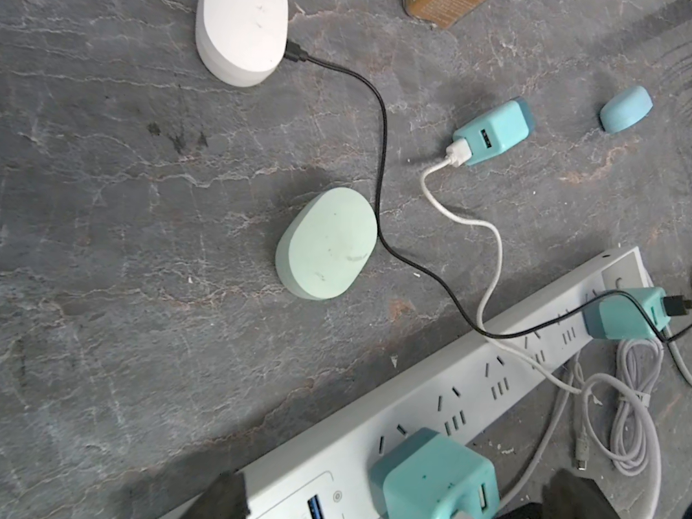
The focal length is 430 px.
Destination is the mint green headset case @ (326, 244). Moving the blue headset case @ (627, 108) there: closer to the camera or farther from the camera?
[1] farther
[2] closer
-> [2]
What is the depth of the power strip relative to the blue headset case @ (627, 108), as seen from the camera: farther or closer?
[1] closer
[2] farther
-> [1]
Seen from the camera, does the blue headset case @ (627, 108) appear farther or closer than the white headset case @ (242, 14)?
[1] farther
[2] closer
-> [1]
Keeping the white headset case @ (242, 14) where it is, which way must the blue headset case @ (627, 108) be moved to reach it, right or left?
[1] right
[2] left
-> [2]
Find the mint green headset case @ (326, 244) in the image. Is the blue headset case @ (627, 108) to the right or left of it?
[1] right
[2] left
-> [1]
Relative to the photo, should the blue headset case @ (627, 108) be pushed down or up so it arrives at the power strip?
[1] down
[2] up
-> [1]
